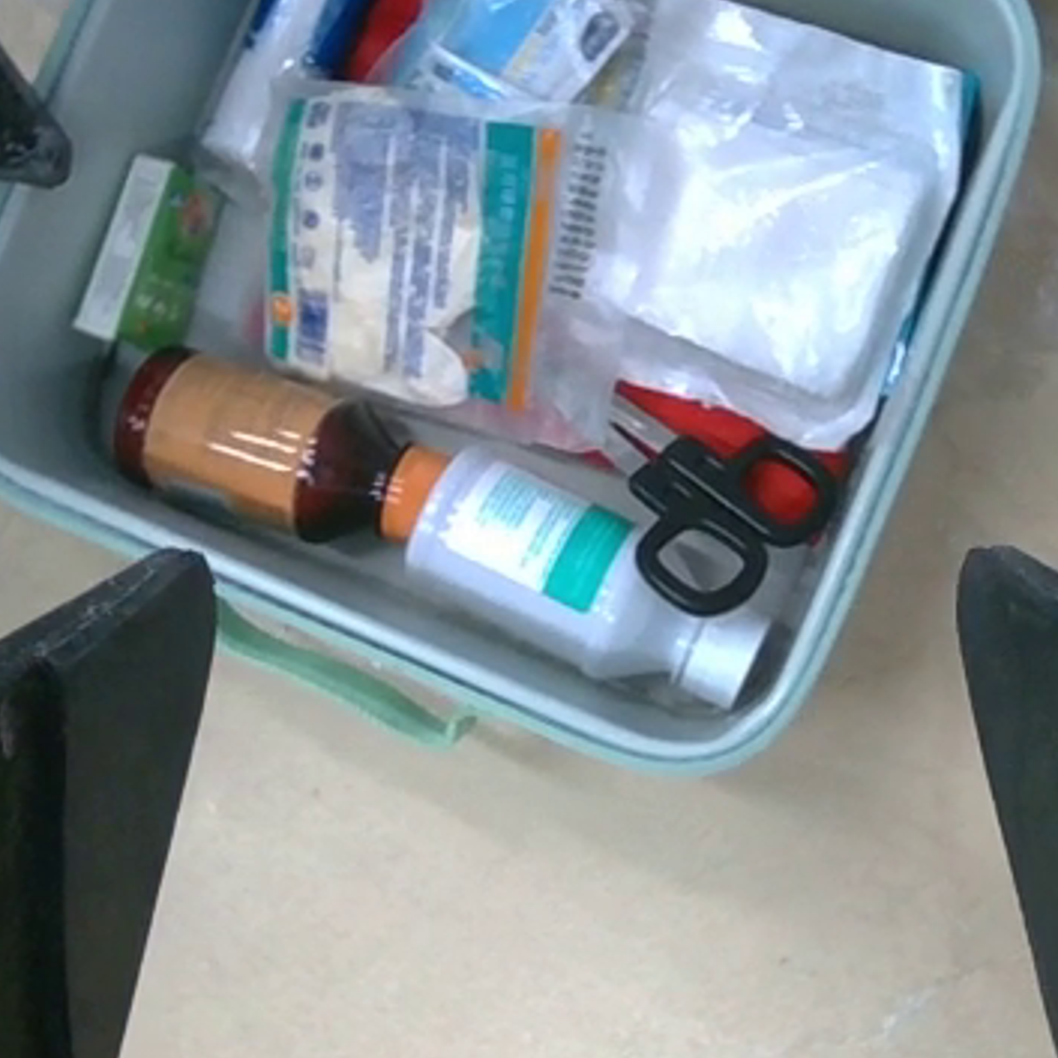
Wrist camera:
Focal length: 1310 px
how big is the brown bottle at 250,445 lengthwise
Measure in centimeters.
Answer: 9.6 cm
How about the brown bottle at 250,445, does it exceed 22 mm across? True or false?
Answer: true
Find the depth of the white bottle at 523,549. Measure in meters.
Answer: 0.356 m
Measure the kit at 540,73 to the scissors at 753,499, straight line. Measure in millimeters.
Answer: 134 mm
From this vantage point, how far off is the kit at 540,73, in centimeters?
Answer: 36.8 cm
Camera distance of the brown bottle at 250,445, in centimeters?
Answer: 36.9 cm
